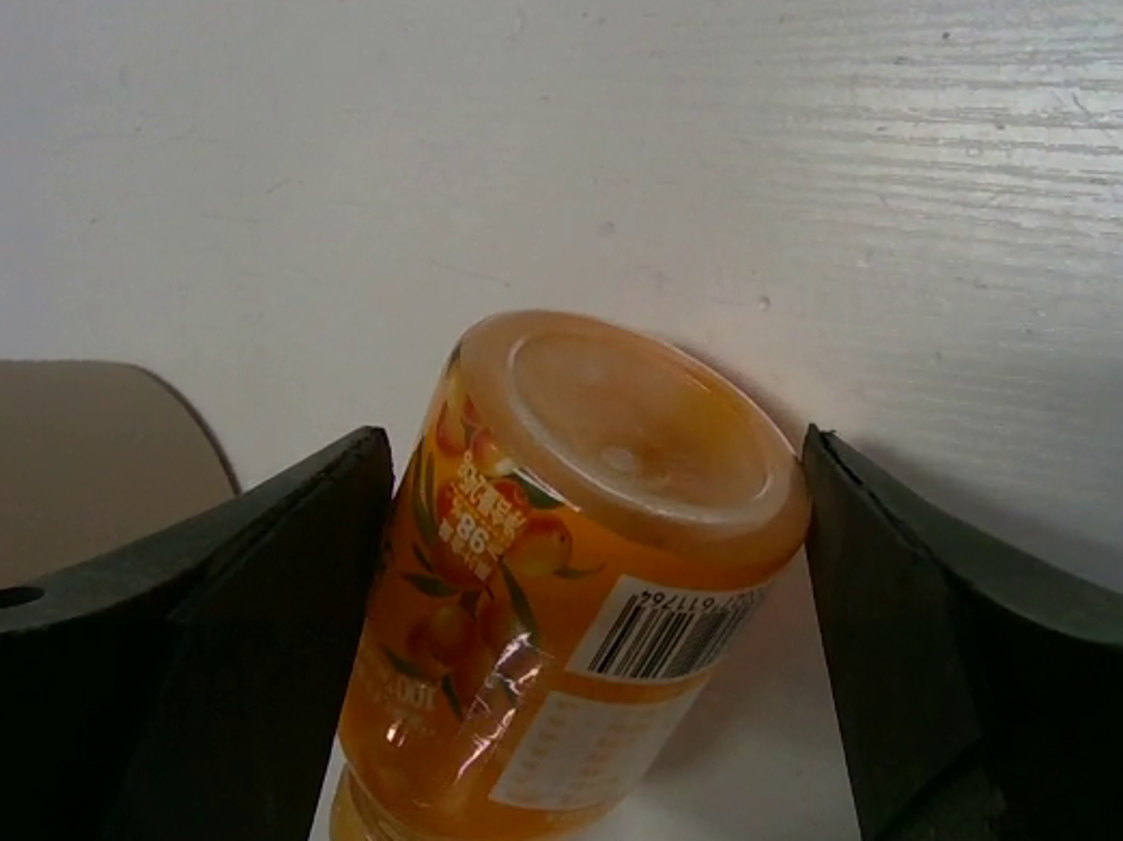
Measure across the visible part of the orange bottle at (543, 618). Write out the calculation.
Actual span ≈ 5.3 cm
Endpoints: (382, 556), (703, 681)
Apparent span = √((703 − 382)² + (681 − 556)²) = 344 px
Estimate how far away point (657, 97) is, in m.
0.18
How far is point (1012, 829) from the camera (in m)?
0.07
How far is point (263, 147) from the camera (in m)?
0.25
